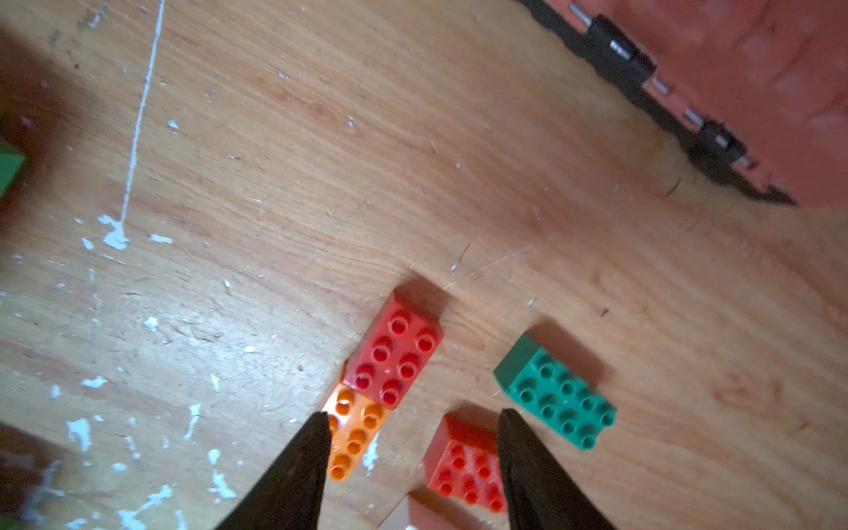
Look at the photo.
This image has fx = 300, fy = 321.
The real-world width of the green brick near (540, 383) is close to 3.0 cm.
